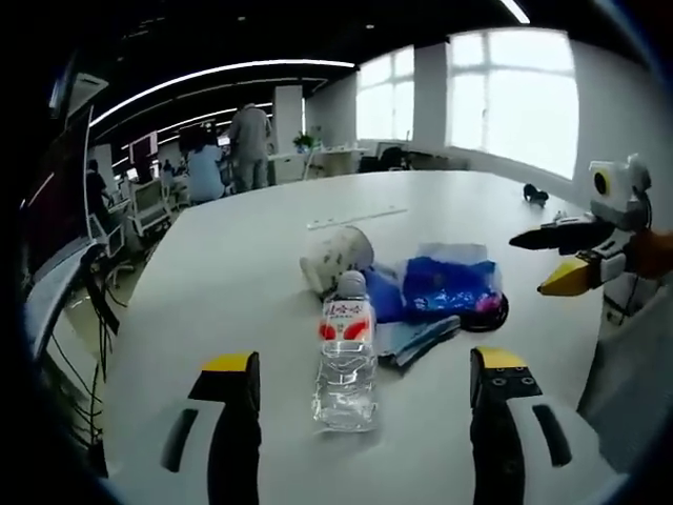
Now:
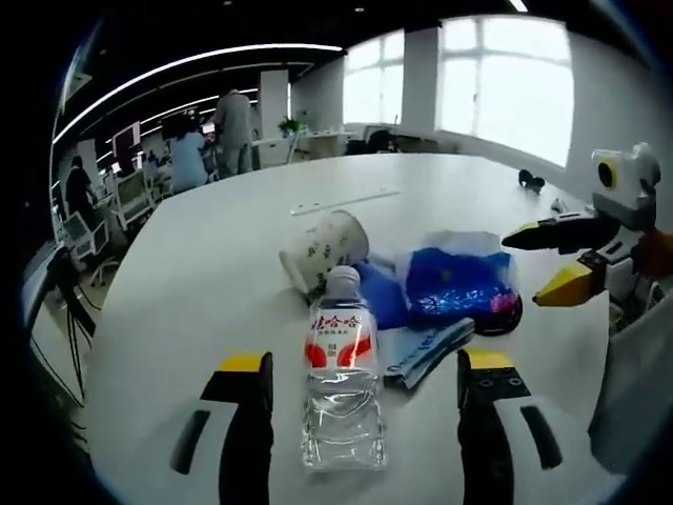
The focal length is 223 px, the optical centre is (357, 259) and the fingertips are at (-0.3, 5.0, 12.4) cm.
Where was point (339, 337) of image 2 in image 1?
[346, 320]
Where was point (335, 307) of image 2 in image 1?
[345, 299]
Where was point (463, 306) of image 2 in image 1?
[451, 305]
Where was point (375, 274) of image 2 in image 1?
[380, 280]
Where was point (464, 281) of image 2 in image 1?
[454, 285]
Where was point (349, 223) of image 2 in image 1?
[358, 237]
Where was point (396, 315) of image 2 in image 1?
[394, 311]
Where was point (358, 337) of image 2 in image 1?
[359, 320]
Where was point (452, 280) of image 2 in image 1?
[443, 284]
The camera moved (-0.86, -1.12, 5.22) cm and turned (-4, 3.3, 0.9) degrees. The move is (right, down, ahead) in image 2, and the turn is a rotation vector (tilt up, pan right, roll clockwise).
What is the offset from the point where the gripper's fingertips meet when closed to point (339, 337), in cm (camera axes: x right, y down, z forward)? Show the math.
Same point in image 1: (346, 320)
Lens distortion: small
Corrected for the turn = (346, 320) rotated by (4, -3.3, -0.9) degrees = (334, 304)
Parallax in y = 304 - 337 = -33 px
Pixels from centre = 304 - 259 = 45 px
Depth = (focal length × move down - pixels from centre × move ahead) / parallax = (223 × (-1.12) - 45 × 5.22) / (-33) = (-249.76 - 234.9) / (-33) = -484.66 / (-33) = 14.7 cm
Right of the camera ≈ -1.2 cm
Down from the camera ≈ 5.4 cm
From the fingertips = (right, down, depth) - fingertips = (-1.2, 5.4, 14.7) - (-0.3, 5.0, 12.4) = (-0.9, 0.4, 2.3) cm
Would closing now pinch that exact spot? no
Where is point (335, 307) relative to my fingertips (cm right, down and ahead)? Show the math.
Same point in image 1: (345, 299)
Lens distortion: small
Corrected for the turn = (345, 299) rotated by (4, -3.3, -0.9) degrees = (333, 284)
Parallax in y = 284 - 307 = -23 px
Pixels from centre = 284 - 259 = 25 px
Depth = (focal length × move down - pixels from centre × move ahead) / parallax = (223 × (-1.12) - 25 × 5.22) / (-23) = (-249.76 - 130.5) / (-23) = -380.26 / (-23) = 16.5 cm
Right of the camera = (x - centre x) × depth / focal length = (335 - 357) × 16.5 / 223 = -1.6 cm
Down from the camera = (y - centre y) × depth / focal length = (307 - 259) × 16.5 / 223 = 3.6 cm
From the fingertips = (right, down, depth) - fingertips = (-1.6, 3.6, 16.5) - (-0.3, 5.0, 12.4) = (-1.3, -1.4, 4.1) cm
Would closing now pinch that exact spot? no
